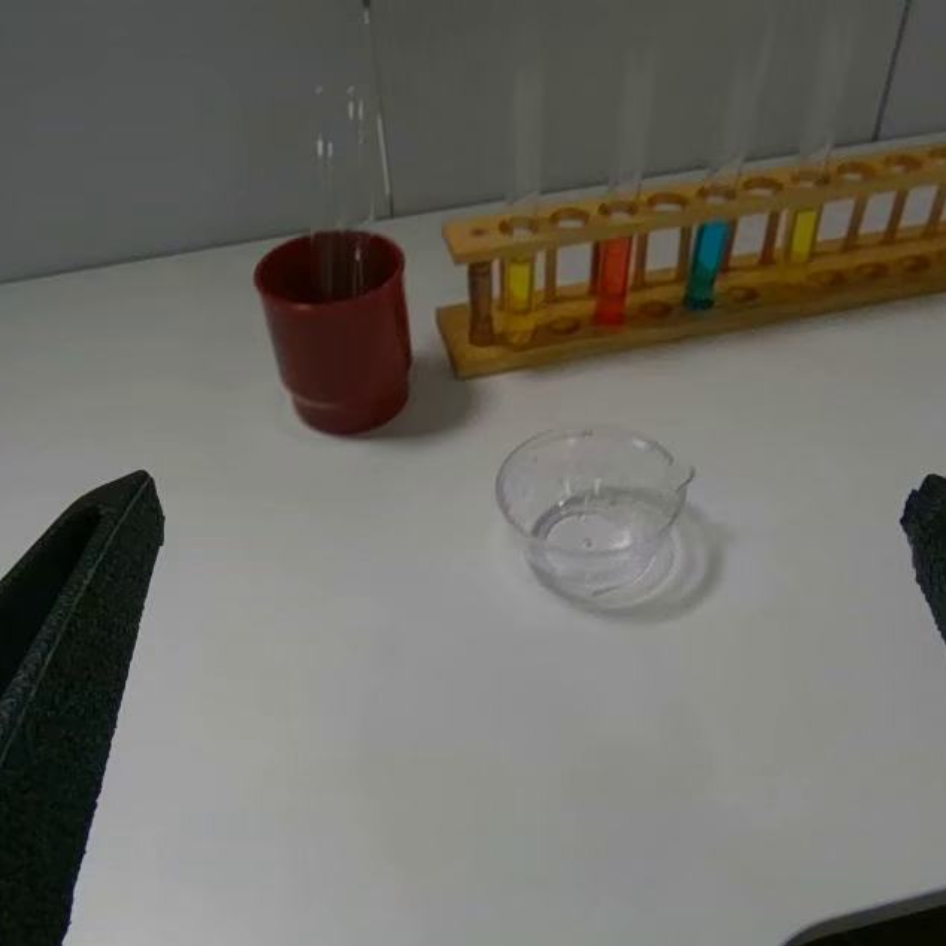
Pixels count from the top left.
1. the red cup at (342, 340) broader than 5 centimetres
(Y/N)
Y
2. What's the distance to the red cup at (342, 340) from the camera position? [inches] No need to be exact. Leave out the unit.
20
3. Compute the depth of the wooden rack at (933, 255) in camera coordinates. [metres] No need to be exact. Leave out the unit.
0.60
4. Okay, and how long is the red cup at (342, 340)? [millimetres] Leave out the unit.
112
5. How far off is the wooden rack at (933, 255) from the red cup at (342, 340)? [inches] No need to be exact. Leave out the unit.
15
